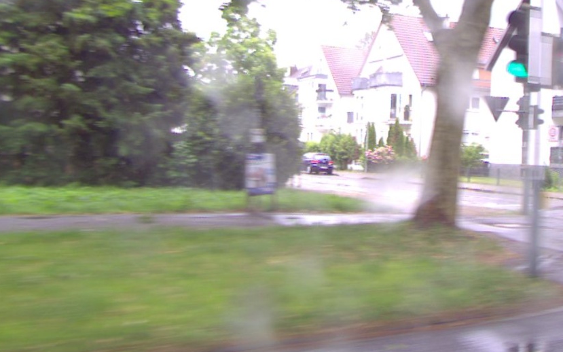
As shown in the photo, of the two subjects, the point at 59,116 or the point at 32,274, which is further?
the point at 59,116

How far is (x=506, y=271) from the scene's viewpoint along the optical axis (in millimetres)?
7372

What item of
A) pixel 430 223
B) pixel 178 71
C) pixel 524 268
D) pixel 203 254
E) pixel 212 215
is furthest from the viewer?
pixel 178 71

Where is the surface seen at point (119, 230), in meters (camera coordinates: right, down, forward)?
(-2.18, 0.71, 9.52)

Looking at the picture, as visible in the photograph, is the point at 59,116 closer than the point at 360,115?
Yes

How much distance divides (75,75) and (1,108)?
245 cm

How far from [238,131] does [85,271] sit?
51.9 feet

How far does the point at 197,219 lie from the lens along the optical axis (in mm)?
10950

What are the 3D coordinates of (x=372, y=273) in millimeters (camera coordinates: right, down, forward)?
(987, 1002, 7114)

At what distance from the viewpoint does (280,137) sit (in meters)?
23.3

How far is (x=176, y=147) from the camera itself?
914 inches

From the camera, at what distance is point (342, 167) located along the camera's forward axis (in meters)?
47.1

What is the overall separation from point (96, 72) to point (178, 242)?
56.5 feet

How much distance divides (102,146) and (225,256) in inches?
631

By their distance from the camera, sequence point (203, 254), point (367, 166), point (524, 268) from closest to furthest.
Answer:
point (524, 268) → point (203, 254) → point (367, 166)

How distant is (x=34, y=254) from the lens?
7.91m

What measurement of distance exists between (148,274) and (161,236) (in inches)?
91.1

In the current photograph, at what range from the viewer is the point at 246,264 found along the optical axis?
737cm

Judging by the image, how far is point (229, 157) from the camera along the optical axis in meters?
22.9

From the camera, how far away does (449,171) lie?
10.6 meters

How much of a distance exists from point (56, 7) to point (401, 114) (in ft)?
114

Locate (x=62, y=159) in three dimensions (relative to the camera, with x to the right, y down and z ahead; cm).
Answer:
(-716, -55, 2332)

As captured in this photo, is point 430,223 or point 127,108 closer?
point 430,223
